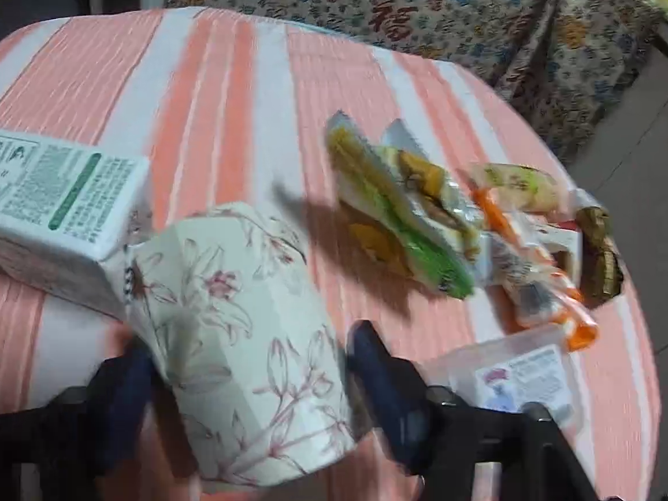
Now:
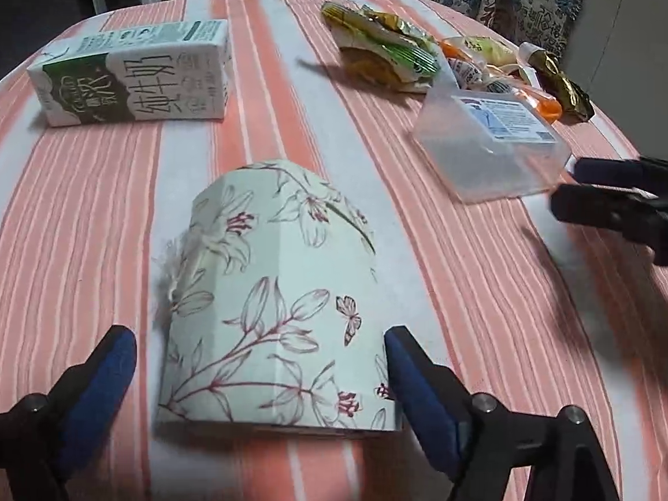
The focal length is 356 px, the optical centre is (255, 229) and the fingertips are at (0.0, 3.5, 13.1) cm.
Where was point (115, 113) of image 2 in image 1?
out of view
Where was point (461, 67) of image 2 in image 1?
[500, 253]
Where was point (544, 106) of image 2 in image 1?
[580, 330]
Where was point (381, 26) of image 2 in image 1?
[414, 196]
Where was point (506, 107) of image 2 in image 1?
[537, 367]
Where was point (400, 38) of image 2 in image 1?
[436, 228]
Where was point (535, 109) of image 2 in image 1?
[568, 340]
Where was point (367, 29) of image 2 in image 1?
[390, 198]
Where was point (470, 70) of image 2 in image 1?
[509, 257]
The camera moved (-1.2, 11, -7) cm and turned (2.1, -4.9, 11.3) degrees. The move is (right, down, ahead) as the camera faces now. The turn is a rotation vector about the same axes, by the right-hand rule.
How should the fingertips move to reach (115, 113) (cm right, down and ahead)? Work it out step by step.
In image 1: out of view, so can't triangulate
Depth: about 19.6 cm
Right of the camera: about -8.5 cm
Down from the camera: about -7.1 cm
From the fingertips = (right, down, depth) - fingertips = (-8.5, -7.1, 19.6) - (0.0, 3.5, 13.1) = (-8.5, -10.6, 6.5) cm
Between the fingers? no
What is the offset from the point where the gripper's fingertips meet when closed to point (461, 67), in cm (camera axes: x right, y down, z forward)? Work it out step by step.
In image 1: (500, 253)
Lens distortion: too large to triangulate
Depth: about 21.1 cm
Right of the camera: about 15.3 cm
Down from the camera: about -12.0 cm
From the fingertips = (right, down, depth) - fingertips = (15.3, -12.0, 21.1) - (0.0, 3.5, 13.1) = (15.3, -15.5, 8.0) cm
Between the fingers? no
